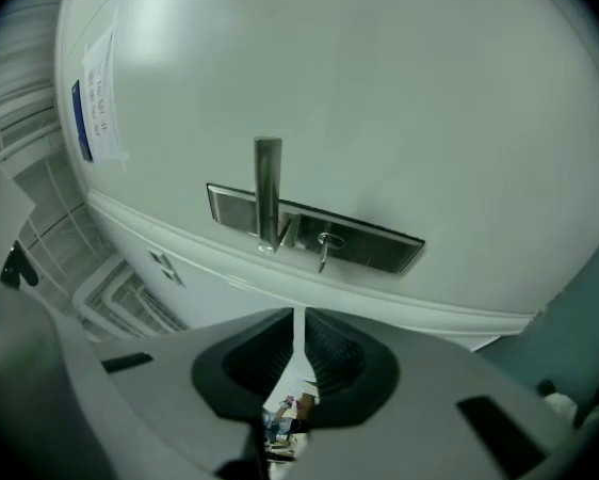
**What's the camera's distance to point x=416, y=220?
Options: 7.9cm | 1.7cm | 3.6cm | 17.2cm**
17.2cm

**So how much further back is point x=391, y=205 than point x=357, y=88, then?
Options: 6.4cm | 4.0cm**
6.4cm

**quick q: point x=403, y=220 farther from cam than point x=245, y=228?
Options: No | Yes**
No

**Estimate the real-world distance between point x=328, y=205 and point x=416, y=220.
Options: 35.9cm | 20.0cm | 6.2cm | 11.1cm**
11.1cm

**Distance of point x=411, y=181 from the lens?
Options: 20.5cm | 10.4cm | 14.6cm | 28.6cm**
14.6cm

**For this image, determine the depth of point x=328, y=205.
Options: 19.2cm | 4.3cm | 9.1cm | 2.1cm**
19.2cm

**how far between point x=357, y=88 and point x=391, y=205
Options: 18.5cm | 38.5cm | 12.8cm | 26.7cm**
12.8cm

